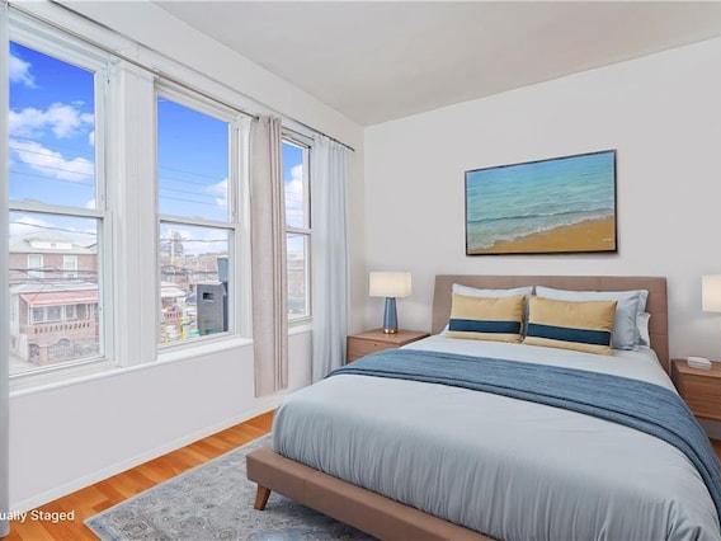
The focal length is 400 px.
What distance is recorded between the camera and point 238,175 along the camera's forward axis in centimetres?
319

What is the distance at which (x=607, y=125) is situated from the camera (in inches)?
124

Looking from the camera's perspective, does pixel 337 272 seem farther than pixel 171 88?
Yes

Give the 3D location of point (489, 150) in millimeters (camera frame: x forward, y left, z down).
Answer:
(3686, -1205, -1121)

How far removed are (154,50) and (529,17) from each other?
239 centimetres

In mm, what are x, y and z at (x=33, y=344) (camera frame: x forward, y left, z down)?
(2109, 1728, 393)

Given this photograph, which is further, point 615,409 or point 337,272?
point 337,272

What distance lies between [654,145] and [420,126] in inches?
79.6

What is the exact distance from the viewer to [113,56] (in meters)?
2.30

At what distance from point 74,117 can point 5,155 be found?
0.54 meters

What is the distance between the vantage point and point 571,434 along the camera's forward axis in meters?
1.40

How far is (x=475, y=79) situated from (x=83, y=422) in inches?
145

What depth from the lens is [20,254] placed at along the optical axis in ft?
6.74

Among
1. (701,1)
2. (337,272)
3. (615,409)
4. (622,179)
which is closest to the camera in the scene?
(615,409)

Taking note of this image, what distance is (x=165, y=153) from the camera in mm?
2785

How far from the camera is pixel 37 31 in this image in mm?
2061

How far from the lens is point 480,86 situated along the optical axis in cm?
349

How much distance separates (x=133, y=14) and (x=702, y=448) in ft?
11.6

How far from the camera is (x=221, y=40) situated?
112 inches

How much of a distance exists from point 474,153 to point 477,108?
42cm

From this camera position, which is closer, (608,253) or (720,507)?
(720,507)

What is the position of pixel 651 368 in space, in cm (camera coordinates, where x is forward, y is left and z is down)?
(224, -166, 56)

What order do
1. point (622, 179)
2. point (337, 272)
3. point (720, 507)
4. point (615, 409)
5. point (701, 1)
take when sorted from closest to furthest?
1. point (720, 507)
2. point (615, 409)
3. point (701, 1)
4. point (622, 179)
5. point (337, 272)
